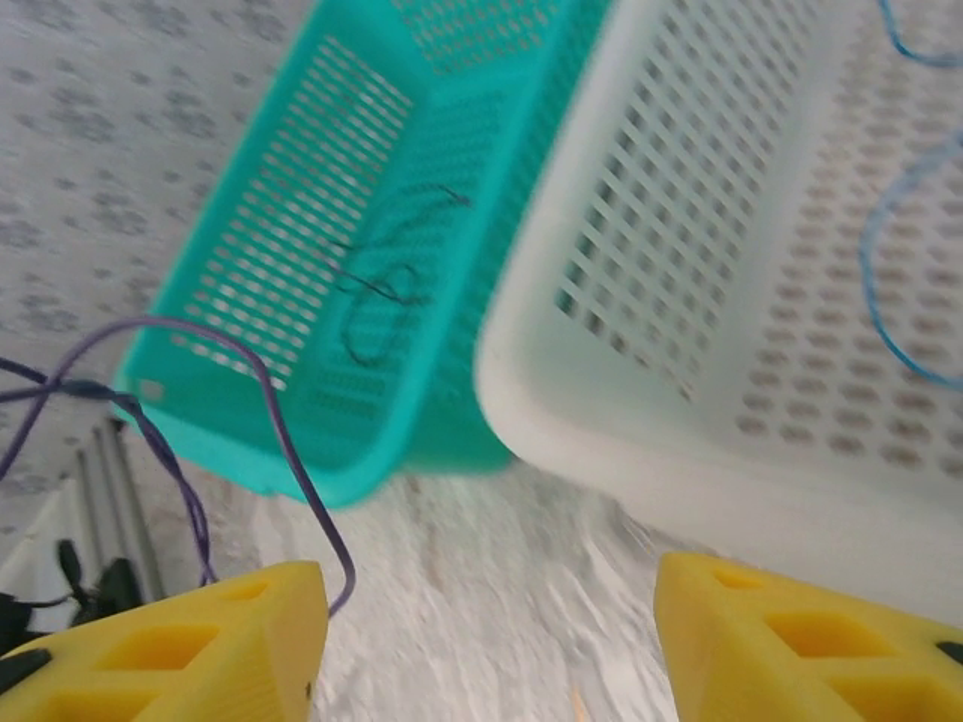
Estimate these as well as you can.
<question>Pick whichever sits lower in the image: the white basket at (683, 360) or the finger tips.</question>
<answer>The finger tips are lower in the image.</answer>
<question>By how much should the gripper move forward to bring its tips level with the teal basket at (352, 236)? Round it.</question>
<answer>Looks like 37 centimetres.</answer>
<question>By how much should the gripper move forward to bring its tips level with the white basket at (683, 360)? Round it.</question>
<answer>Looks like 13 centimetres.</answer>
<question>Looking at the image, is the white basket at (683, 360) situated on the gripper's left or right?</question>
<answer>Hmm, right.</answer>
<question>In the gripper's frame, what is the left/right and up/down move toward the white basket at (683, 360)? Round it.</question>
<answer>Move 8 centimetres to the right and 2 centimetres down.</answer>
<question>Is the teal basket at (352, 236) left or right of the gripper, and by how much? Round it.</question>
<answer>My estimate is 10 centimetres to the left.</answer>
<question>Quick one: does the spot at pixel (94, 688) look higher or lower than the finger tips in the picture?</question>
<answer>In the picture, the spot at pixel (94, 688) appears lower than the finger tips.</answer>
